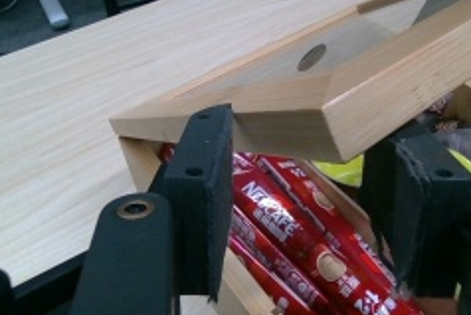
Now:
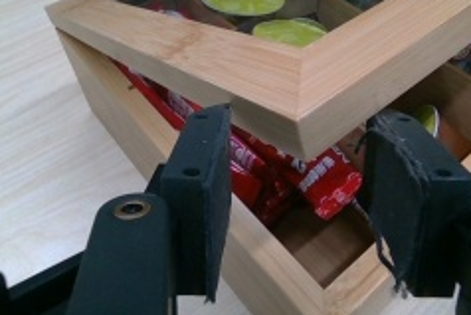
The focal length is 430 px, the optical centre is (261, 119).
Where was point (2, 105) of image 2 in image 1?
[57, 196]
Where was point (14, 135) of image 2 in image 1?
[69, 229]
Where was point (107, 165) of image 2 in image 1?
hidden
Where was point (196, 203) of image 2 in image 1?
on the gripper
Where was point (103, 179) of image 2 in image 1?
hidden
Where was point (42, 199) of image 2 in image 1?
hidden
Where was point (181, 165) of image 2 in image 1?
on the gripper
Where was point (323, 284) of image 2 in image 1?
out of view
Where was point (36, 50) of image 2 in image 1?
[87, 136]
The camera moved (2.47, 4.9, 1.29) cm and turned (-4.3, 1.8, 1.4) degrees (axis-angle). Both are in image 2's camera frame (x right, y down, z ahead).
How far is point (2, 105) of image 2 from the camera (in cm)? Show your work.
Match in image 1: (57, 196)
Lens distortion: small
Corrected for the turn = (57, 196) rotated by (4.3, -1.8, -1.4) degrees = (44, 169)
Disparity in y = 169 - 105 = 64 px
Pixels from centre = 169 - 119 = 50 px
Depth = (focal length · move down - pixels from centre · move ahead) / disparity = (430 · 4.9 - 50 · 1.29) / 64 = (2107 - 64.5) / 64 = 2042.5 / 64 = 31.9 cm
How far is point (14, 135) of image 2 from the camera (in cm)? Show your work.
Match in image 1: (69, 229)
Lens distortion: small
Corrected for the turn = (69, 229) rotated by (4.3, -1.8, -1.4) degrees = (58, 201)
Disparity in y = 201 - 135 = 66 px
Pixels from centre = 201 - 119 = 82 px
Depth = (focal length · move down - pixels from centre · move ahead) / disparity = (430 · 4.9 - 82 · 1.29) / 66 = (2107 - 105.78) / 66 = 2001.22 / 66 = 30.3 cm
